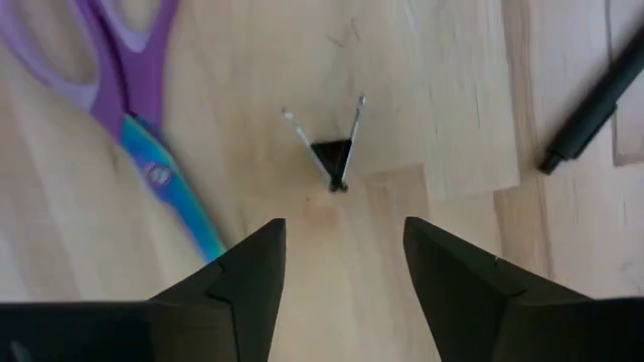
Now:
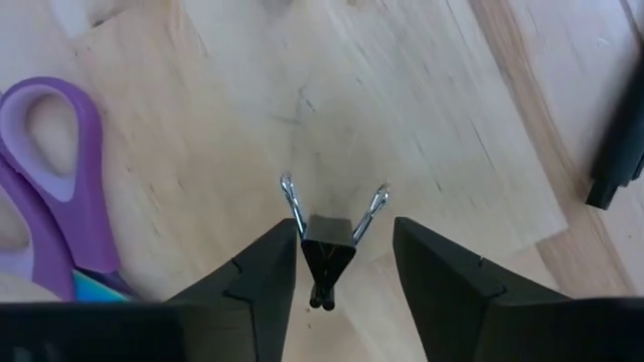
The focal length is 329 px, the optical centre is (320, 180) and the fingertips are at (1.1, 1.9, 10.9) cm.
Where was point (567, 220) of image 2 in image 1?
[520, 180]
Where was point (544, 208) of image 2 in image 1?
[507, 166]
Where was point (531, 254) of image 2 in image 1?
[488, 199]
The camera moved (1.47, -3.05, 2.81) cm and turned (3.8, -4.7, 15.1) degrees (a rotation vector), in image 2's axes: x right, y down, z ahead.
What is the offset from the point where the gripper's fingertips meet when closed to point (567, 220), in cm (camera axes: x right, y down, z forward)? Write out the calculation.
In image 1: (520, 180)
Lens distortion: small
Without the rotation = (520, 180) rotated by (-3.8, 4.7, -15.1) degrees = (553, 144)
Disparity in y = 144 - 220 = -76 px
Pixels from centre = 144 - 180 = -36 px
Depth = (focal length × move down - pixels from centre × move ahead) / disparity = (329 × (-3.05) - (-36) × 2.81) / (-76) = (-1003.45 - (-101.16)) / (-76) = -902.29 / (-76) = 11.9 cm
Right of the camera ≈ 9.1 cm
Down from the camera ≈ 1.5 cm
Offset = (right, down, depth) - fingertips = (9.1, 1.5, 11.9) - (1.1, 1.9, 10.9) = (8.0, -0.4, 1.0) cm
Between the fingers? no
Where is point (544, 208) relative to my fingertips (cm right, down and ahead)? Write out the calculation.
In image 1: (507, 166)
Lens distortion: small
Without the rotation = (507, 166) rotated by (-3.8, 4.7, -15.1) degrees = (535, 133)
Disparity in y = 133 - 208 = -75 px
Pixels from centre = 133 - 180 = -47 px
Depth = (focal length × move down - pixels from centre × move ahead) / disparity = (329 × (-3.05) - (-47) × 2.81) / (-75) = (-1003.45 - (-132.07)) / (-75) = -871.38 / (-75) = 11.6 cm
Right of the camera = (x - centre x) × depth / focal length = (544 - 320) × 11.6 / 329 = 7.9 cm
Down from the camera = (y - centre y) × depth / focal length = (208 - 180) × 11.6 / 329 = 1.0 cm
Offset = (right, down, depth) - fingertips = (7.9, 1.0, 11.6) - (1.1, 1.9, 10.9) = (6.8, -0.9, 0.7) cm
Between the fingers? no
